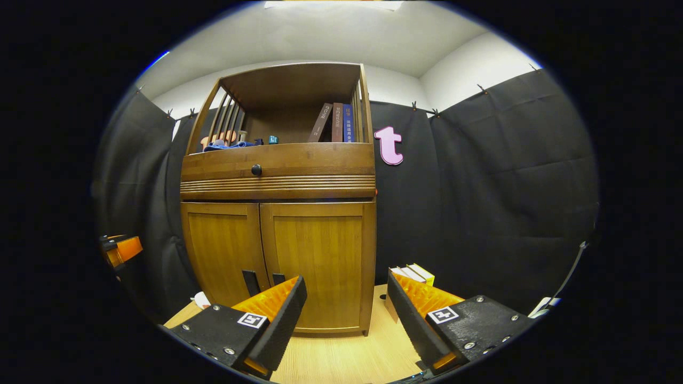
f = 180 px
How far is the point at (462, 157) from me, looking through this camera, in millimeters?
about 927 mm

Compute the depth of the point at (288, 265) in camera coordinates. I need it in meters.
about 0.397 m

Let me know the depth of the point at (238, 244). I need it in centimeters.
about 37.9 cm

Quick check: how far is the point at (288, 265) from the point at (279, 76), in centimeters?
about 79.2 cm

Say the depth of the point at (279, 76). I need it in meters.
about 0.502 m

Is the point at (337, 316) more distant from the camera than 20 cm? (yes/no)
yes

